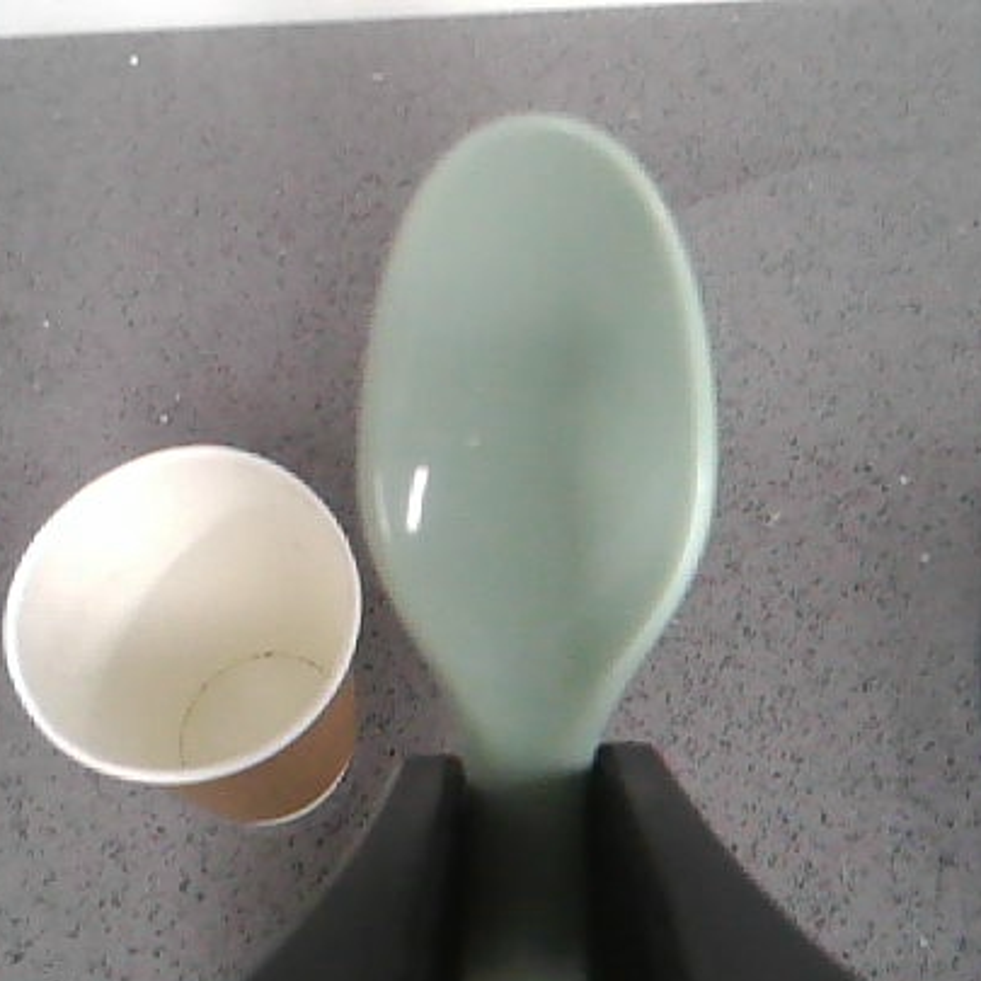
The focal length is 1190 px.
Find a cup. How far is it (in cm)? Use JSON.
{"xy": [185, 604], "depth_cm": 37.7}
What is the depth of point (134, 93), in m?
0.543
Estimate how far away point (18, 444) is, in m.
0.465
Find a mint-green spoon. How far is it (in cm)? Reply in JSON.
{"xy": [538, 386], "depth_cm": 12.3}
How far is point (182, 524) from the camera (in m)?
0.342
